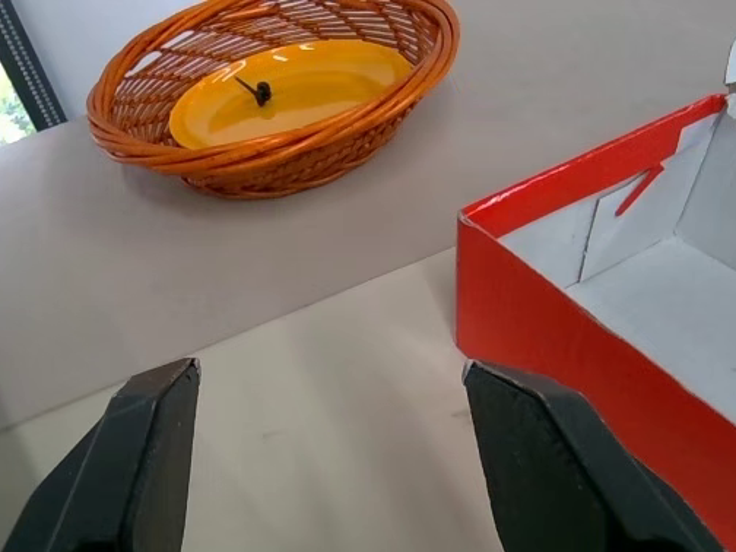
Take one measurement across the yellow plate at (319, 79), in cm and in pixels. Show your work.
True span ≈ 18.2 cm
Opposite edges: (170, 119), (403, 57)
Span in pixels = sqrt((403 - 170)^2 + (119 - 57)^2) = 241 px
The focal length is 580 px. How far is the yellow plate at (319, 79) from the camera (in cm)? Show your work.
Depth = focal length * true span / span in pixels = 580 * 18.2 / 241 = 43.8 cm
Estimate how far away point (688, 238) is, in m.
0.300
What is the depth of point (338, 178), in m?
0.411
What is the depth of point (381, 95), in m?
0.344
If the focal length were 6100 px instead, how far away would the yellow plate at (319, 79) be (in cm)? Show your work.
Depth = focal length * true span / span in pixels = 6100 * 18.2 / 241 = 460.7 cm
